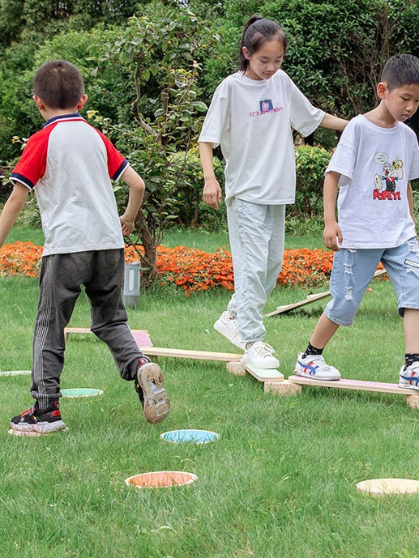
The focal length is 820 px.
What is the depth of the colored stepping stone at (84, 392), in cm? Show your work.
Opposite edges: (61, 394), (102, 391)
Physical size ≈ 21.8 cm
Size in pixels = √((102 − 61)² + (394 − 391)²) = 41 px
Depth = focal length × physical size ÷ size in pixels = 820 × 21.8 ÷ 41 = 436.0 cm
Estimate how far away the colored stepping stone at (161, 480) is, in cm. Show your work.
Opposite edges: (124, 482), (196, 476)
Physical size ≈ 26.2 cm
Size in pixels = √((196 − 124)² + (482 − 476)²) = 72 px
Depth = focal length × physical size ÷ size in pixels = 820 × 26.2 ÷ 72 = 298.4 cm
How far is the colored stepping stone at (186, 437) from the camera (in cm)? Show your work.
Opposite edges: (160, 435), (218, 438)
Physical size ≈ 25.1 cm
Size in pixels = √((218 − 160)² + (438 − 435)²) = 58 px
Depth = focal length × physical size ÷ size in pixels = 820 × 25.1 ÷ 58 = 354.9 cm
